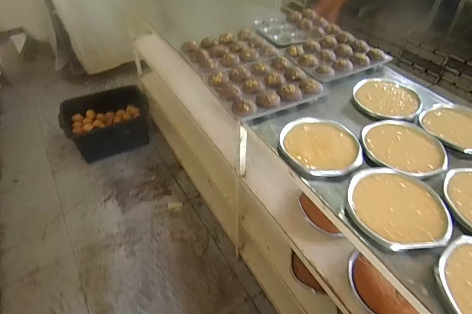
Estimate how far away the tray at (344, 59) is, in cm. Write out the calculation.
Opposite edges: (284, 51), (392, 58)
Real size ≈ 40.0 cm
Apparent size = √((392 - 284)² + (58 - 51)²) = 108 px
Focal length ≈ 310 px
Depth = focal length · real size / apparent size = 310 · 40.0 / 108 = 114.8 cm
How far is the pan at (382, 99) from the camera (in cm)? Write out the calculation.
Opposite edges: (352, 91), (421, 107)
Real size ≈ 22.4 cm
Apparent size = √((421 - 352)² + (107 - 91)²) = 71 px
Depth = focal length · real size / apparent size = 310 · 22.4 / 71 = 97.8 cm
